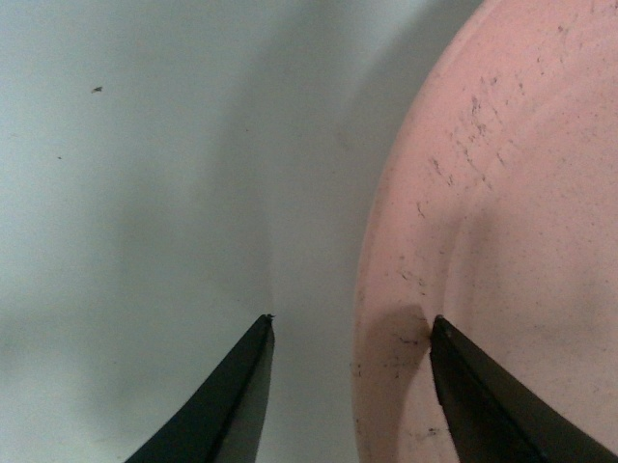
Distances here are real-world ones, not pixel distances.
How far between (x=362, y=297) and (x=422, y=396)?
0.03 m

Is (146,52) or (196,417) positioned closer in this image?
(196,417)

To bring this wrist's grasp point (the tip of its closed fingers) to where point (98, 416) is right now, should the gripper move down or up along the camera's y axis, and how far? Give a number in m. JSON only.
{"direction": "down", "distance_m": 0.027}

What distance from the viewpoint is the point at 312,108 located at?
0.11 m

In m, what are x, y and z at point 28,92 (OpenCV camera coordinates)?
(-0.077, -0.040, 0.105)

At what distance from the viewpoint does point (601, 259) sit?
0.367 ft

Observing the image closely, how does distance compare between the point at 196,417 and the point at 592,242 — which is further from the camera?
the point at 592,242

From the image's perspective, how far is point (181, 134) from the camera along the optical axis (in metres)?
0.11

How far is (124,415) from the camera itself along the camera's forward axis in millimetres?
104

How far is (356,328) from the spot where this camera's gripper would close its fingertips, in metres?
0.01

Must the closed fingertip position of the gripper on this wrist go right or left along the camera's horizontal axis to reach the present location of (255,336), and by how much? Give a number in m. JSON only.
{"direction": "left", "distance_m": 0.021}

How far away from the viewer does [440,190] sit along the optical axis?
0.10m

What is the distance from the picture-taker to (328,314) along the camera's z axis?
4.29 inches

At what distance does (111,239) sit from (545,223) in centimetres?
12.2

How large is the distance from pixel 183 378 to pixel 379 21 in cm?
11.7

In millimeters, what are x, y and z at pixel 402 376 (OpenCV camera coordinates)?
(23, 34, 94)

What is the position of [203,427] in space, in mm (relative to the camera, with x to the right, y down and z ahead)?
(-18, 32, 64)

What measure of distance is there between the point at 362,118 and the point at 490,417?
8.2 centimetres

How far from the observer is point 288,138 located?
110 millimetres

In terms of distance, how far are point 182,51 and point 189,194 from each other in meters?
0.04

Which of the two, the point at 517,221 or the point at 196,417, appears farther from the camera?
the point at 517,221

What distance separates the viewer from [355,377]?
0.09 metres

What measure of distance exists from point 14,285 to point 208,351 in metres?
0.06

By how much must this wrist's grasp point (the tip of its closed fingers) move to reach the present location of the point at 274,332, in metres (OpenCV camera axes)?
(-0.018, 0.005, 0.006)

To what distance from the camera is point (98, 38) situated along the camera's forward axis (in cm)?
10.7
